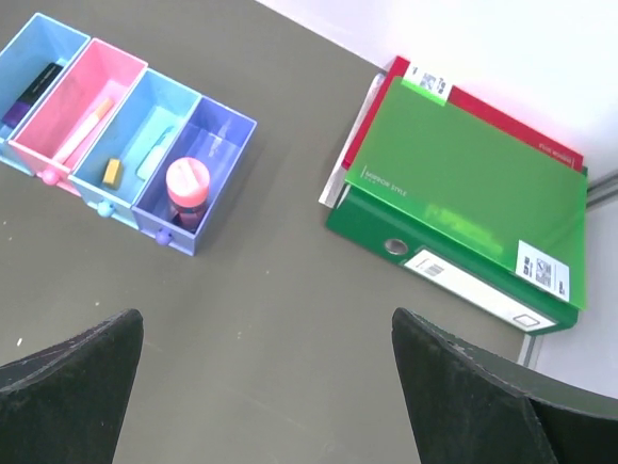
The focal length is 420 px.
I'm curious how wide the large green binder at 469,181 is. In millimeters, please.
315 mm wide.
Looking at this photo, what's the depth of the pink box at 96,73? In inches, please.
I'd say 21.1 in.
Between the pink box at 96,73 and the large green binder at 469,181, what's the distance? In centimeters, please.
Roughly 50.1 cm.
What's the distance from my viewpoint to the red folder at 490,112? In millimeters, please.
The depth is 609 mm.
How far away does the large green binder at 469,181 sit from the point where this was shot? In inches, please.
Close to 21.0 in.
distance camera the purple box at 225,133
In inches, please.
The camera is 21.5 in from the purple box at 225,133.
